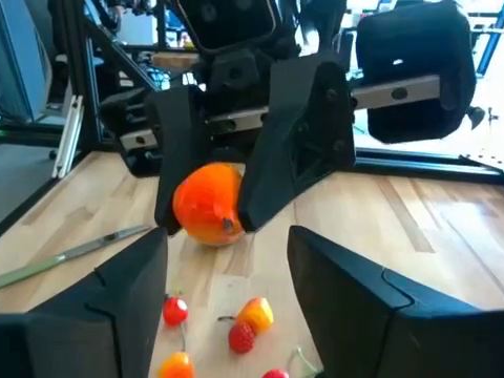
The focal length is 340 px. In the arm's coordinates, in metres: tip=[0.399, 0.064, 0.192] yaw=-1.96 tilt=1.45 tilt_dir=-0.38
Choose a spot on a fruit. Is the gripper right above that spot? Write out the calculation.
Fruit: pixel (207, 203)
Spot straight below the gripper: below the image
Error right in the image ≈ -0.008 m
Error up in the image ≈ 0.010 m
Image right, in the arm's axes = (cos(yaw), sin(yaw)) = (cos(-1.96), sin(-1.96)) = (-0.379, -0.925)
Image up, in the arm's axes = (-sin(yaw), cos(yaw)) = (0.925, -0.379)
Move = error right × image right + error up × image up = -0.008 × (-0.379, -0.925) + 0.010 × (0.925, -0.379) = (0.012, 0.004) m
Target = tip + move = (0.399, 0.064) + (0.012, 0.004) = (0.411, 0.068) m
Length of the move = √(0.012² + 0.004²) = 0.013 m
Lined up (within 0.02 m)? 0.013 < 0.02, so yes
